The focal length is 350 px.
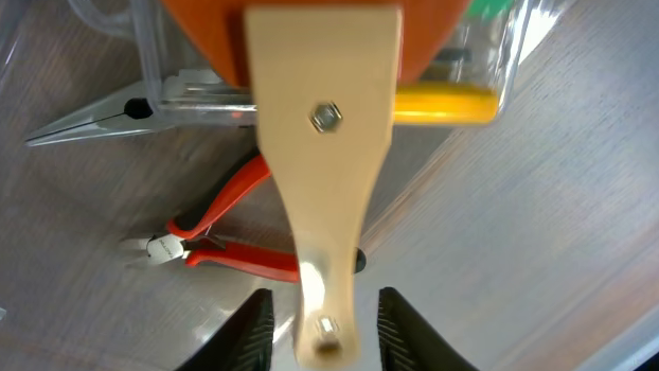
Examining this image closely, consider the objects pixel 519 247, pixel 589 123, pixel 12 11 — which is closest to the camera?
pixel 12 11

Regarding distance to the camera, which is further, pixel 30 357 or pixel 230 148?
pixel 30 357

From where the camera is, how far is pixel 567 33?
14.7 centimetres

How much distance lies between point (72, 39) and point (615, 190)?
26.6 centimetres

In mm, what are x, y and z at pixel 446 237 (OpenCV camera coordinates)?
(63, 28, 186)

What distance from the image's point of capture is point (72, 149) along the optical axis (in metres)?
0.135

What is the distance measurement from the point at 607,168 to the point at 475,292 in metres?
0.099

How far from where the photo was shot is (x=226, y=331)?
0.224 feet

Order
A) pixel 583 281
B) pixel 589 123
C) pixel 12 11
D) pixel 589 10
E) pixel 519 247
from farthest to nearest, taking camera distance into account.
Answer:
pixel 583 281
pixel 519 247
pixel 589 123
pixel 589 10
pixel 12 11

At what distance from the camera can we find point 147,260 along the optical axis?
0.160m

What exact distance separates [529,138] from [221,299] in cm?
17.5

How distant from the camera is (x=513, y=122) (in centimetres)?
16.2

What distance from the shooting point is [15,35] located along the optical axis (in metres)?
0.116

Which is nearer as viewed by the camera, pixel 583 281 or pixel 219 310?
pixel 219 310

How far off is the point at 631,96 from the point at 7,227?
292 millimetres

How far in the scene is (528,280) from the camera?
0.211 metres

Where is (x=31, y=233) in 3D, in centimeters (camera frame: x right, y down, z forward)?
(-12.9, 2.1, 14.7)

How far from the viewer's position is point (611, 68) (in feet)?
0.518

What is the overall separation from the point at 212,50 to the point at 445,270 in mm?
177

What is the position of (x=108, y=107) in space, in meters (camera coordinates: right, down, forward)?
(-0.080, -0.028, 0.123)

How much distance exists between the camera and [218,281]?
6.83 inches

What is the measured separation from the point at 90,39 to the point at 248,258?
10.3cm
